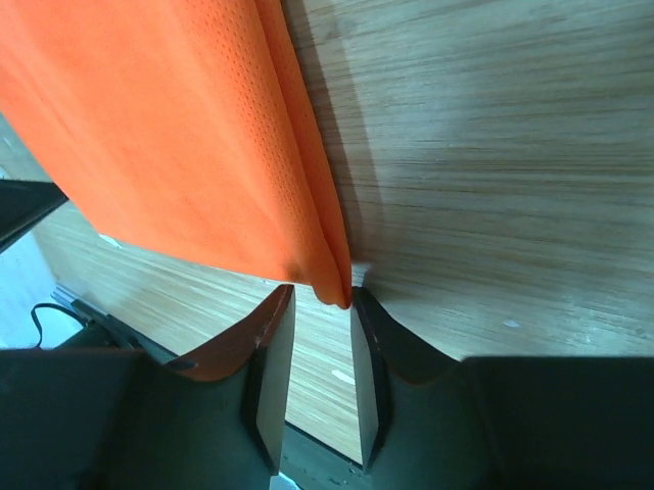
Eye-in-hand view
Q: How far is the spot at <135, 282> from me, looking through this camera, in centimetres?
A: 33.6cm
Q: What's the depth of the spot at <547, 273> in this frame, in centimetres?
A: 9.9cm
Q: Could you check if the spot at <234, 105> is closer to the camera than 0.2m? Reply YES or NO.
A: YES
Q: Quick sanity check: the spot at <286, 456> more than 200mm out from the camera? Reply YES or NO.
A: YES
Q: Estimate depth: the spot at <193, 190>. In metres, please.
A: 0.148m
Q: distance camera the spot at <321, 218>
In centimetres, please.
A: 12.4cm
